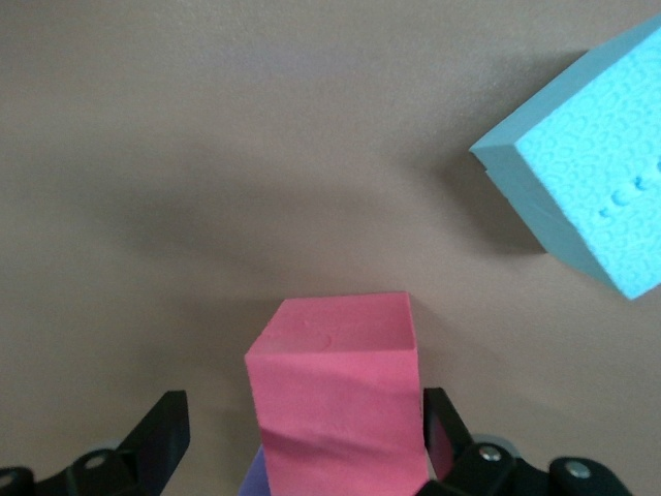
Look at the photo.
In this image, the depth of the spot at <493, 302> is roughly 17.9 centimetres.
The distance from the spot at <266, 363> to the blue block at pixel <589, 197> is 10.7 centimetres.
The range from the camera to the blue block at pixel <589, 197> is 11.0 centimetres.
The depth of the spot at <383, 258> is 18.2 centimetres.
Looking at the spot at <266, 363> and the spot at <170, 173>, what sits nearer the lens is the spot at <266, 363>.
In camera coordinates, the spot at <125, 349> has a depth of 21.0 centimetres.
